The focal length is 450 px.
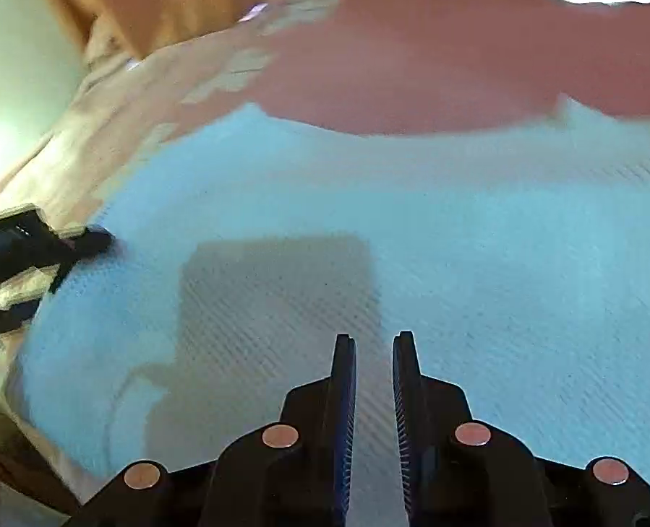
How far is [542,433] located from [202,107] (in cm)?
44.2

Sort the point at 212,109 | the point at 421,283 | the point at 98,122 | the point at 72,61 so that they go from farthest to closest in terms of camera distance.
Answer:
the point at 72,61 → the point at 98,122 → the point at 212,109 → the point at 421,283

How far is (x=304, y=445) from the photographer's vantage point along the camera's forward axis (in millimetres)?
81

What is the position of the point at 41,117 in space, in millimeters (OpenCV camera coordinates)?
(-541, -260, 681)

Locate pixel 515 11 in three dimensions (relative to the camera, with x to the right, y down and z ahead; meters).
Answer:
(0.187, -0.254, 0.366)

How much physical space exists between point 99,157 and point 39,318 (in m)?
0.285

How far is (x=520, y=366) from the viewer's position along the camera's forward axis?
0.570 ft

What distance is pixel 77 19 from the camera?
0.637m

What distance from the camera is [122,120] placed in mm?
522

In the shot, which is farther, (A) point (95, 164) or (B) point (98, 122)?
(B) point (98, 122)

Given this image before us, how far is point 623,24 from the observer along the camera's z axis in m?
0.302

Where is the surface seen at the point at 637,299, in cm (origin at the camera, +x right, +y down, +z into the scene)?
(14.2, 1.9, 16.8)

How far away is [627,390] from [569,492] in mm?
117

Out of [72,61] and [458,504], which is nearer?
[458,504]

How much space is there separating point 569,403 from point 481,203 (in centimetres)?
11.9

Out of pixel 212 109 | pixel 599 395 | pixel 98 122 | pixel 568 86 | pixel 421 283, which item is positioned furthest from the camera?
pixel 98 122

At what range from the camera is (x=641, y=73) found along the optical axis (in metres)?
0.258

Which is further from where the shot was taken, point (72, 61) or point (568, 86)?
point (72, 61)

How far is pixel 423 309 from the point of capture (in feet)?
0.673

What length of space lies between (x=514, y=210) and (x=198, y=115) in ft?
1.146

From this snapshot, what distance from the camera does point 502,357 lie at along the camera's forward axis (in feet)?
0.588

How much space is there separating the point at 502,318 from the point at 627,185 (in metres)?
0.111

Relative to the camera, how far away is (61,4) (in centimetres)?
60.7
